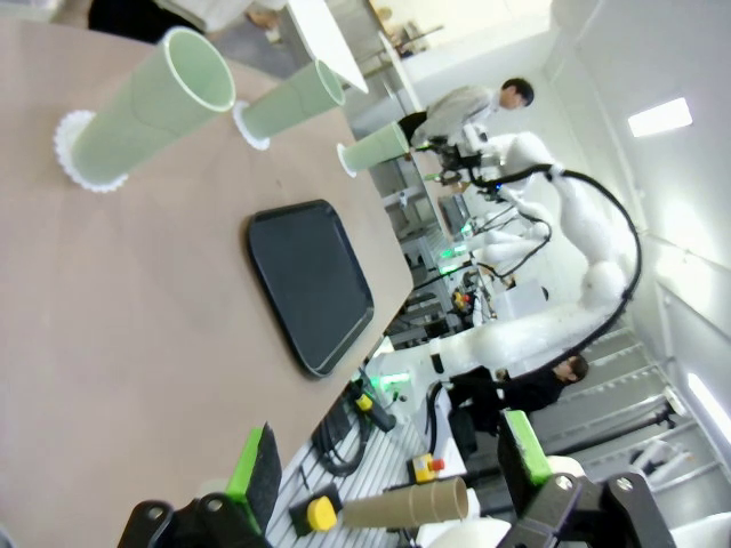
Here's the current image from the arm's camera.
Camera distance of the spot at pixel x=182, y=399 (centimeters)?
approximately 37.4 cm
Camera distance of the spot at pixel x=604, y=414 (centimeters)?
approximately 355.1 cm
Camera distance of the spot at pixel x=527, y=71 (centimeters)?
approximately 429.2 cm
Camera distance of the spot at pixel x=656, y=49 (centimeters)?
approximately 215.2 cm
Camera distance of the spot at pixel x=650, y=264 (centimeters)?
approximately 365.4 cm
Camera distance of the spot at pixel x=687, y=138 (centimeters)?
approximately 228.5 cm
